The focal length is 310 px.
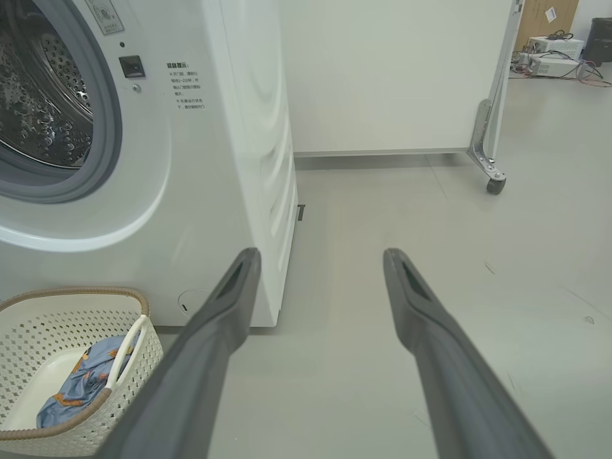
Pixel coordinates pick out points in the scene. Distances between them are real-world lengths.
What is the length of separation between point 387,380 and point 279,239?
34.1 cm

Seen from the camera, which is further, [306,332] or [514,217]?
[514,217]

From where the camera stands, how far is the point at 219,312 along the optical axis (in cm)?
8.0

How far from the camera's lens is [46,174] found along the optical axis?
49.0 cm

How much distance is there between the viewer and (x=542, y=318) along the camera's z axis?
589 mm

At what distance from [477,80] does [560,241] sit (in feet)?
1.80

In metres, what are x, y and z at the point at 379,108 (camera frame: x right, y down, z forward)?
(0.241, -0.400, 1.053)

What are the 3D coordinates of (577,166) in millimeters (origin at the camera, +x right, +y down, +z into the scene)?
(978, -228, 1099)

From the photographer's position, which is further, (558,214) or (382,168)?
(382,168)

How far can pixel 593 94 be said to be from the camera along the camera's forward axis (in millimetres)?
1854

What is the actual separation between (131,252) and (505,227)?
0.89m

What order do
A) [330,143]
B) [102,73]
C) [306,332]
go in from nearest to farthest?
[102,73] → [306,332] → [330,143]

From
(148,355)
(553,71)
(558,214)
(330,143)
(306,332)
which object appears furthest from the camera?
(553,71)

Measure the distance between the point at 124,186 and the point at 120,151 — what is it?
51 mm

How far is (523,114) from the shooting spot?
1.61 metres

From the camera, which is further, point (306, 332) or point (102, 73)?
point (306, 332)

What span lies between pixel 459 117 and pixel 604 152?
66.4 cm

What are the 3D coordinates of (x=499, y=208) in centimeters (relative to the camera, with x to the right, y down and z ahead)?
(57.4, -6.3, 92.0)

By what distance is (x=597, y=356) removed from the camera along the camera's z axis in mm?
512

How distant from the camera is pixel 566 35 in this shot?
3.08 m

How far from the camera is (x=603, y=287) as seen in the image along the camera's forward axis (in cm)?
63.5

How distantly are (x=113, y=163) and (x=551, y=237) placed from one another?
38.37 inches

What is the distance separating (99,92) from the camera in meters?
0.36
